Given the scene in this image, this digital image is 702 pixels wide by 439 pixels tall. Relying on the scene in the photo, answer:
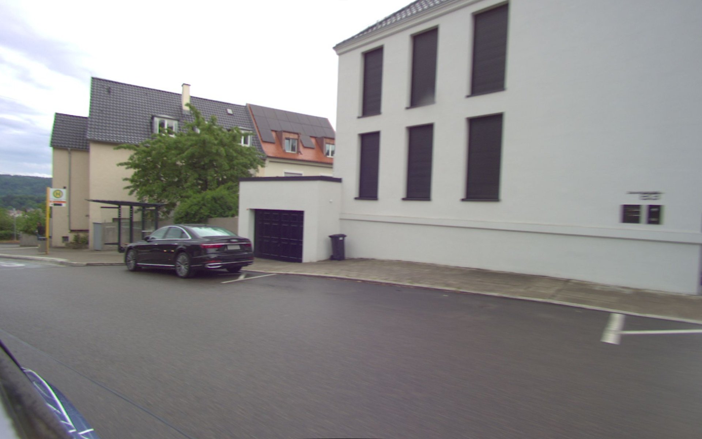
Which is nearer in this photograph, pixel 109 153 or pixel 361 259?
pixel 361 259

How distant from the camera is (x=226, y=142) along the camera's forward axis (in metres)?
19.7

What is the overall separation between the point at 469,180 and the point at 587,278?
3.73 m

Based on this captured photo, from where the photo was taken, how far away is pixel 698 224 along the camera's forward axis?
7122mm

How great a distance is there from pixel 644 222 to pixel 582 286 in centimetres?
178

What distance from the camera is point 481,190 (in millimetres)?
10257

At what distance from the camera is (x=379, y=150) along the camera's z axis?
12.9m

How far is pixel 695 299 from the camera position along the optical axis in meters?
6.88

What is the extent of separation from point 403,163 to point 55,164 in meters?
26.5

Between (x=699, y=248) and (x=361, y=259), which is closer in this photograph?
(x=699, y=248)

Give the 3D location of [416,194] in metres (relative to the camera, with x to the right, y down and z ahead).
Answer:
(2.31, -0.73, 11.77)

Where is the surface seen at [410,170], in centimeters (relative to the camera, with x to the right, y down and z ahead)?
(213, -152, 1198)

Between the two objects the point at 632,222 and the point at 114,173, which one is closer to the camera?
the point at 632,222

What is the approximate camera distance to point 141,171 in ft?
80.0

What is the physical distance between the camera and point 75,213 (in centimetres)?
2663

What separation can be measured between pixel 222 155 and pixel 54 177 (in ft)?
54.0

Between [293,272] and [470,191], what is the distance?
18.4 ft

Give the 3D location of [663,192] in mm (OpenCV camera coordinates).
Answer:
(6506, -512, 7469)

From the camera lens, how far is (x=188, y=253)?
10.0 m

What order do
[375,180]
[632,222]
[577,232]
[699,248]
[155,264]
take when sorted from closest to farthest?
[699,248] < [632,222] < [577,232] < [155,264] < [375,180]

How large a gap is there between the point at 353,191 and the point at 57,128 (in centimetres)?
2580

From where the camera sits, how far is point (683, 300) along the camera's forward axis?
267 inches

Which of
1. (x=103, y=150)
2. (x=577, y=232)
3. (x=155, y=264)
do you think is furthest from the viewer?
(x=103, y=150)
